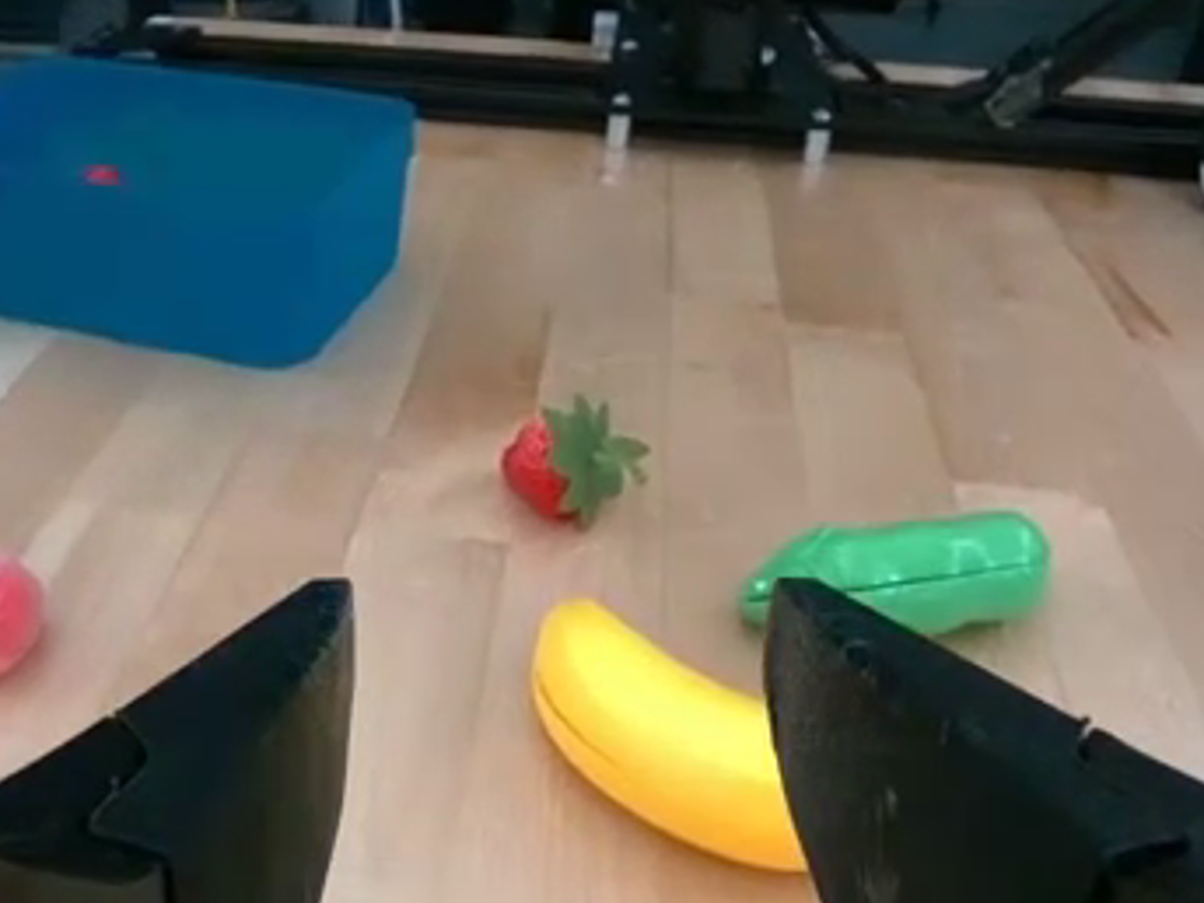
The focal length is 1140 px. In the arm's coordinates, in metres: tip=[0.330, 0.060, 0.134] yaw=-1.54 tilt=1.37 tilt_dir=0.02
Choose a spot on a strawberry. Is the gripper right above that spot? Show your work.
Strawberry: pixel (558, 460)
Going straight down, the gripper lands: below the picture
Offset right in the picture ≈ 0.020 m
Offset up in the picture ≈ 0.201 m
Picture right, in the arm's axes = (cos(yaw), sin(yaw)) = (cos(-1.54), sin(-1.54)) = (0.031, -1.000)
Picture up, in the arm's axes = (-sin(yaw), cos(yaw)) = (1.000, 0.031)
Move = offset right × picture right + offset up × picture up = 0.020 × (0.031, -1.000) + 0.201 × (1.000, 0.031) = (0.202, -0.014) m
New position = tip + move = (0.330, 0.060) + (0.202, -0.014) = (0.532, 0.046) m
Length of the move = √(0.202² + (-0.014)²) = 0.202 m
Lined up (within 0.02 m)? 0.202 ≥ 0.02, so no
